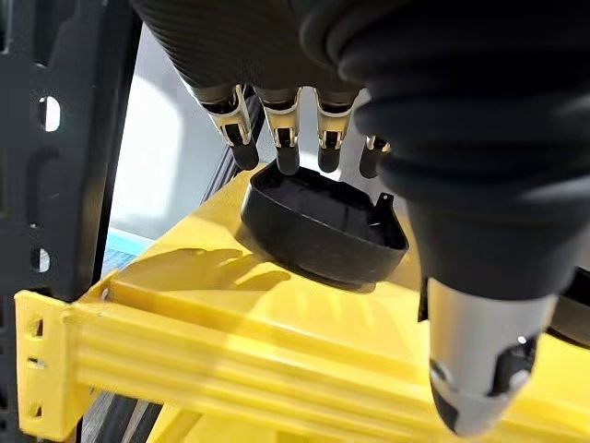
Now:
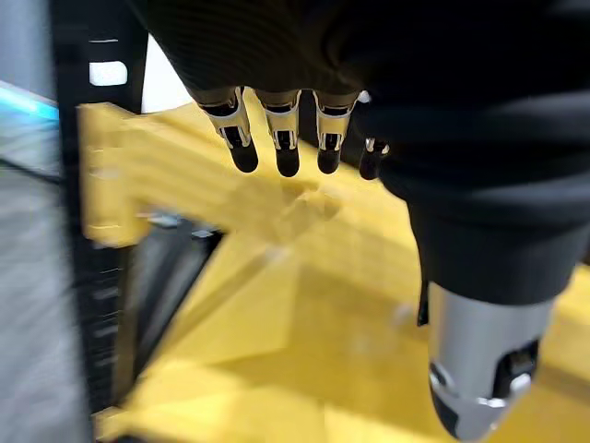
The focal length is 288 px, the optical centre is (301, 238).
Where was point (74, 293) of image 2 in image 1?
out of view
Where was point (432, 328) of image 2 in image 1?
on the gripper
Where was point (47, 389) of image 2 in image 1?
out of view
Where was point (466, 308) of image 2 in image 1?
on the gripper
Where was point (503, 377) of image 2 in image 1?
on the gripper
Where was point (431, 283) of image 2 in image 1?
on the gripper
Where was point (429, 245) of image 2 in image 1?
on the gripper
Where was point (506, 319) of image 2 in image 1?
on the gripper
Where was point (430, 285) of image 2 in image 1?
on the gripper
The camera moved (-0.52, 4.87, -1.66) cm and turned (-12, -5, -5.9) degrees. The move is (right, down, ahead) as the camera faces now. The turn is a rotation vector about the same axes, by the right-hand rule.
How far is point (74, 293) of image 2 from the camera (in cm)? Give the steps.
In image 1: out of view, so can't triangulate
Depth by eye ≈ 25.1 cm
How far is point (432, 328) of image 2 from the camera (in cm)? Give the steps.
In image 1: it moves with the camera, so can't triangulate
Depth by eye ≈ 7.4 cm
